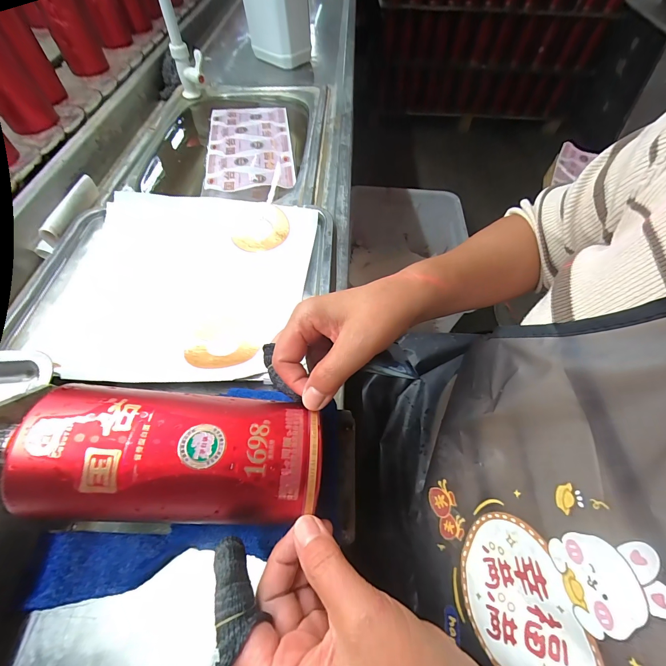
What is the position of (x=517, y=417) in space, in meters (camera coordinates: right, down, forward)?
(0.117, 0.053, 0.202)

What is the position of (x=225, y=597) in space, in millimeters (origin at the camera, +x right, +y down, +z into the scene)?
(-58, 142, 171)

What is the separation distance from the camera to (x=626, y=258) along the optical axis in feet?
0.585

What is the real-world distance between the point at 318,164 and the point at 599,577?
606 mm

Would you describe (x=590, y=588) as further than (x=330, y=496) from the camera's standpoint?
No

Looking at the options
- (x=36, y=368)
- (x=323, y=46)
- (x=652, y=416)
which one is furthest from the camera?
(x=323, y=46)

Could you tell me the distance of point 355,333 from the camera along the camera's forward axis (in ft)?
0.689

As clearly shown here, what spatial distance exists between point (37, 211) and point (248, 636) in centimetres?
68.5

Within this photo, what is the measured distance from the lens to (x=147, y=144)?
0.664 m

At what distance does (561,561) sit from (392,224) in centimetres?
126.4

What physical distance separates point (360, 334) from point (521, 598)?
7.15 inches

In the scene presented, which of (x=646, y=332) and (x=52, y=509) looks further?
(x=52, y=509)

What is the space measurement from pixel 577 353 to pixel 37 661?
0.423 meters

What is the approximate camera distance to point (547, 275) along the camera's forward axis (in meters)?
0.314

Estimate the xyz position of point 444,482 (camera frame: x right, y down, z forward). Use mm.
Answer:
(85, 114, 243)

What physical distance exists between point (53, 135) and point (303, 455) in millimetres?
761

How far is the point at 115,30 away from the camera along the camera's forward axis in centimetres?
80.0

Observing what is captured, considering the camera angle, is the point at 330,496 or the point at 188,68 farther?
the point at 188,68

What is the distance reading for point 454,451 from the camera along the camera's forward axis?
24.5 cm

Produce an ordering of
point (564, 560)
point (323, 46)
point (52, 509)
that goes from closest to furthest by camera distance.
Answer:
point (564, 560) → point (52, 509) → point (323, 46)

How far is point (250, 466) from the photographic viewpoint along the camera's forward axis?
0.633 feet

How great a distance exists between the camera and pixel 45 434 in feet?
0.588

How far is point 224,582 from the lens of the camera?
0.175m
